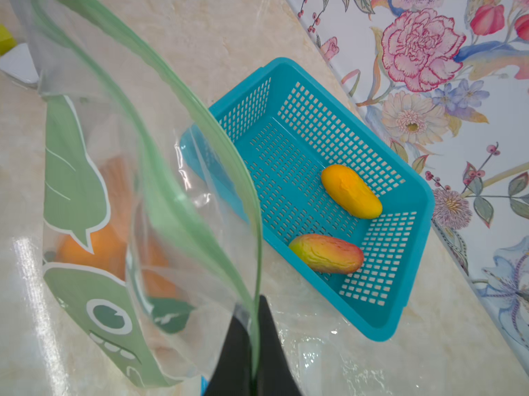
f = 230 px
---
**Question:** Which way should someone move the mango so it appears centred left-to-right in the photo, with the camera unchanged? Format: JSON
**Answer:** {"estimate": "left"}

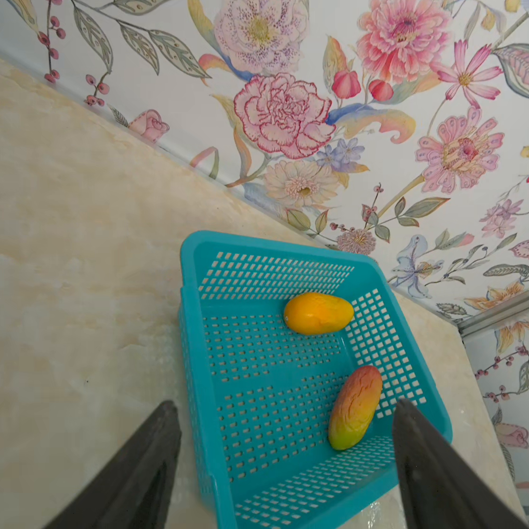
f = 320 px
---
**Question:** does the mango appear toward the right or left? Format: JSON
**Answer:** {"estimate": "right"}

